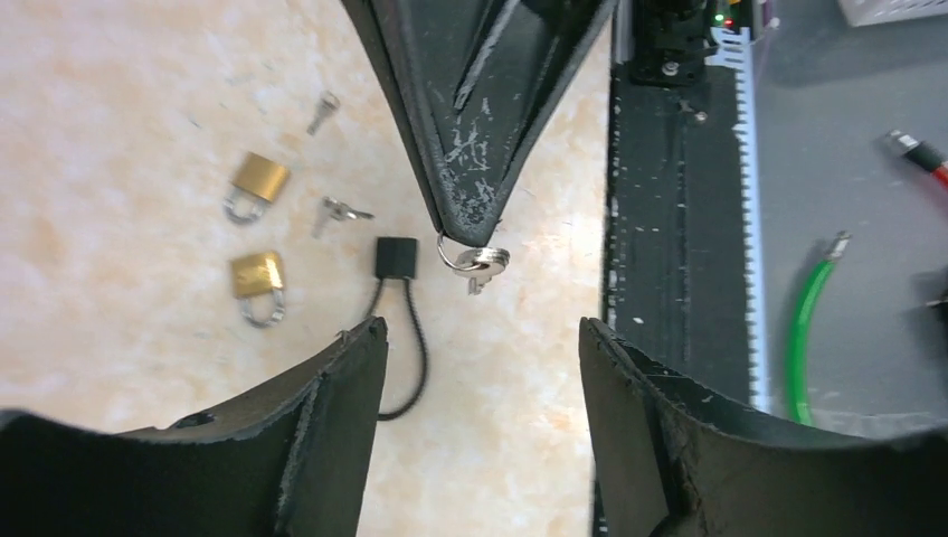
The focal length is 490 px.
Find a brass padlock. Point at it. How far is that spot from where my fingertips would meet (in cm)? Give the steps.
Where the fingertips would meet: at (481, 331), depth: about 14.9 cm
Brass padlock: at (262, 178), depth: about 39.2 cm
Ahead = object depth - fingertip depth = 39.2 - 14.9 = 24.3 cm
Right of the fingertips: about -17.9 cm
Down from the fingertips: about -9.3 cm
Total distance = sqrt(ahead^2 + right^2 + down^2) = sqrt(24.3^2 + (-17.9)^2 + (-9.3)^2) = 31.6 cm
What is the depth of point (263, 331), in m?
0.374
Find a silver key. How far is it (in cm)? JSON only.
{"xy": [485, 257], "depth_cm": 13.3}
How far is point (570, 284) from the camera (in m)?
0.397
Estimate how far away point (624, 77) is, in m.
0.444
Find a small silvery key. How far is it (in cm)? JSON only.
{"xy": [337, 212], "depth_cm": 40.0}
